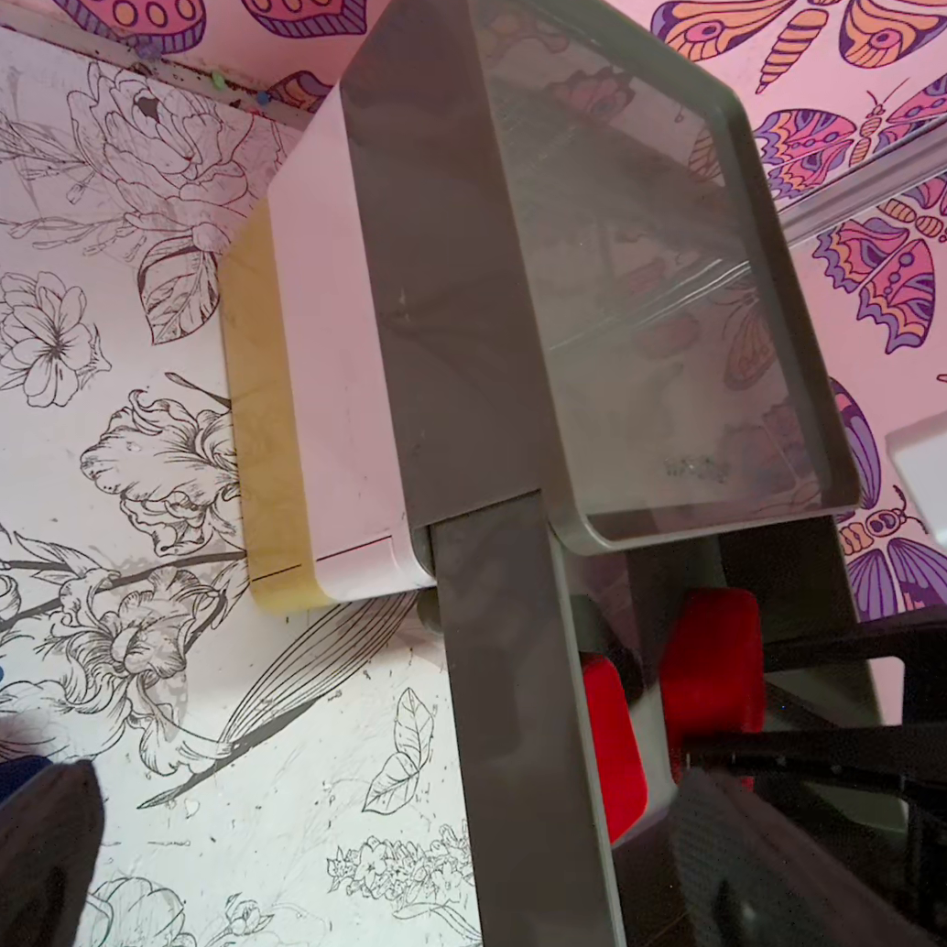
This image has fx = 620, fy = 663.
Compared with the fingertips, the chest at pixel x=360, y=410 sits off to the side by 0.5 in to the left.
In the pointing direction, the distance still to close between the jaws and the chest at pixel x=360, y=410 is 6.3 in.
